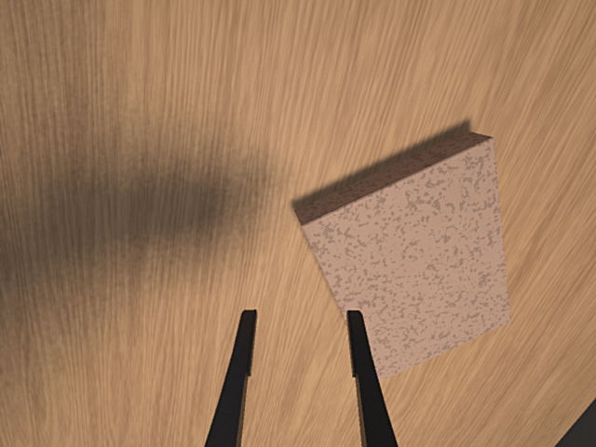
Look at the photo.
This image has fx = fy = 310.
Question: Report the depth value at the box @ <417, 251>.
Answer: 22.0 cm

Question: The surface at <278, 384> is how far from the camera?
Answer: 29.1 cm

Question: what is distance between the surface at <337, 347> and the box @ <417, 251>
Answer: 12.4 cm

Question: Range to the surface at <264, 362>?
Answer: 27.6 cm

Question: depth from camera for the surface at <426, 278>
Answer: 23.2 cm

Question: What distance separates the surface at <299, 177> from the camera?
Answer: 20.9 cm

